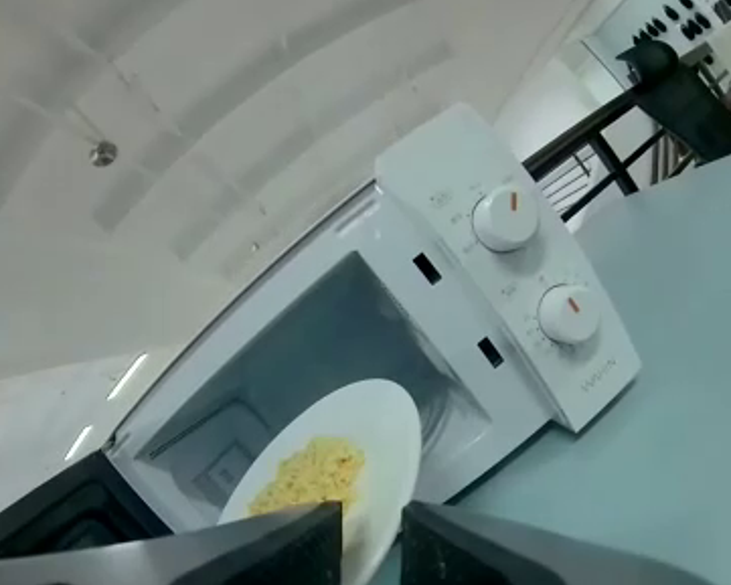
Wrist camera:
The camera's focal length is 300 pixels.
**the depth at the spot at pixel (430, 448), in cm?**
25.0

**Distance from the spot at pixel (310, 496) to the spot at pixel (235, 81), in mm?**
3840

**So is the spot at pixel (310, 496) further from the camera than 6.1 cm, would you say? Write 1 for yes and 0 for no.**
1

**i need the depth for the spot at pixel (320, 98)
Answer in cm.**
378.3

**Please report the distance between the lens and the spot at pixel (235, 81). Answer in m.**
2.867

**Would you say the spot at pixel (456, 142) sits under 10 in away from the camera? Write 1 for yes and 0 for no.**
1

